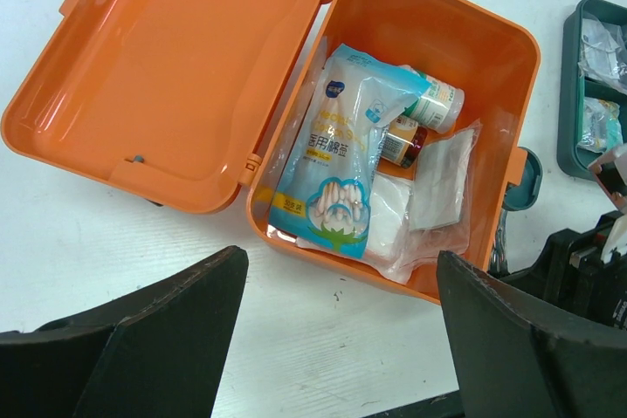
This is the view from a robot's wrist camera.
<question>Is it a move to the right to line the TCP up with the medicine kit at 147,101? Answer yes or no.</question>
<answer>No</answer>
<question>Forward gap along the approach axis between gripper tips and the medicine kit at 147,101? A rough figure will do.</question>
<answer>143 mm</answer>
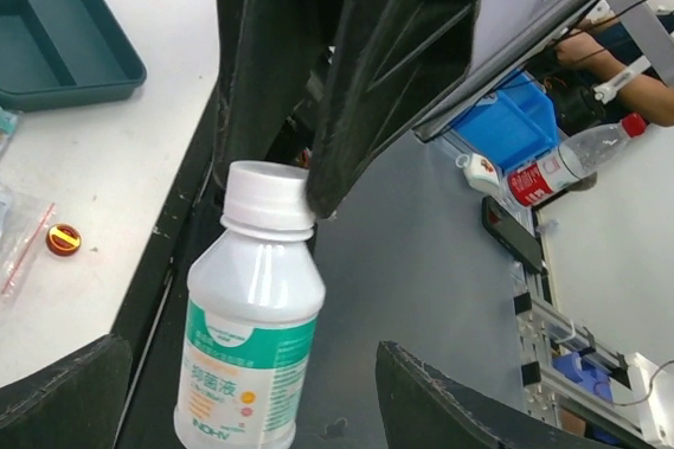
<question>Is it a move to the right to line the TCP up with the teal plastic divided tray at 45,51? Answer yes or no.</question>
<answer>No</answer>
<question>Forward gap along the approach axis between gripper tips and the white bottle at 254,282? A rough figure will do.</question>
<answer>15 mm</answer>
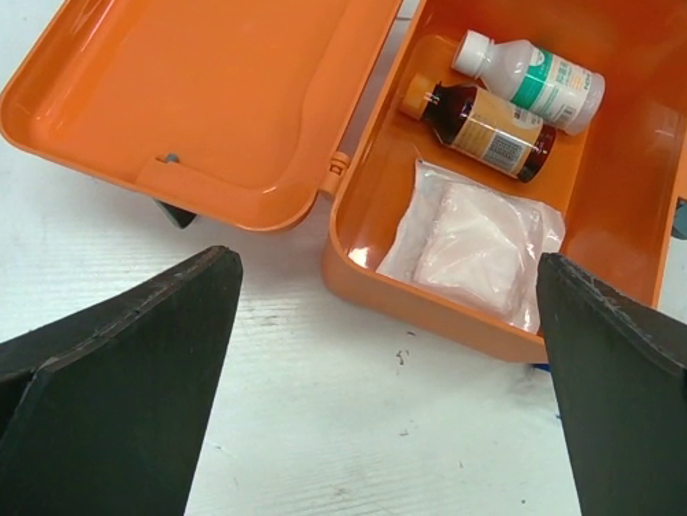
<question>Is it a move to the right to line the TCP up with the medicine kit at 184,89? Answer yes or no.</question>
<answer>No</answer>
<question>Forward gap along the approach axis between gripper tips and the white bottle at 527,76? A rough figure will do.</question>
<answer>227 mm</answer>
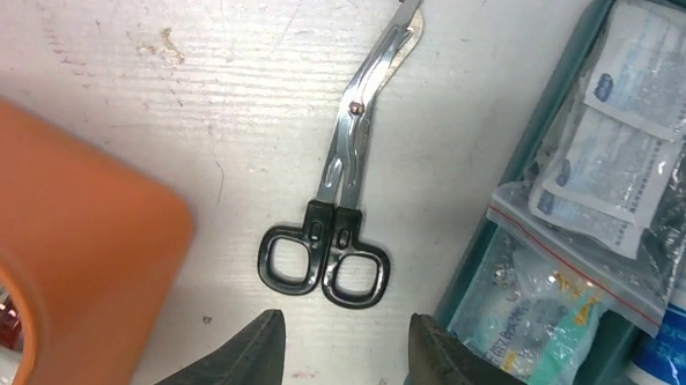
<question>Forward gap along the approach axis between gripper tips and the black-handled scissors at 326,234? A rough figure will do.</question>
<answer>76 mm</answer>
